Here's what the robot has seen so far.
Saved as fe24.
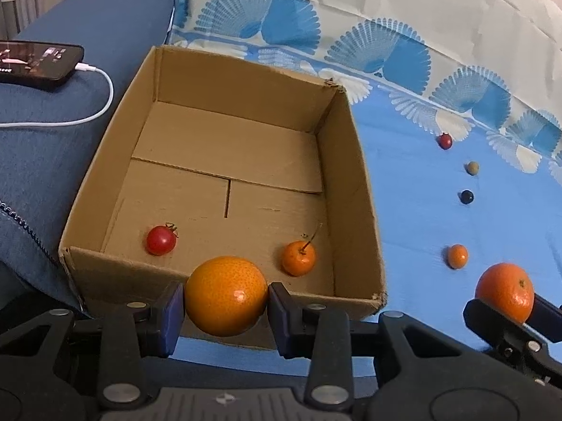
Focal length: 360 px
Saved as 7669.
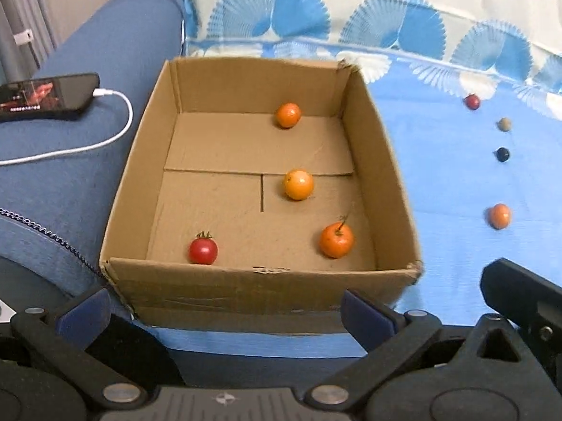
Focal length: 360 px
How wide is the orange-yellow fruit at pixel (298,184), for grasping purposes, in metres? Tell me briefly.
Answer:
Looks like 0.039m.
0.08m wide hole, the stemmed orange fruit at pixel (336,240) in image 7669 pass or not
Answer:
Yes
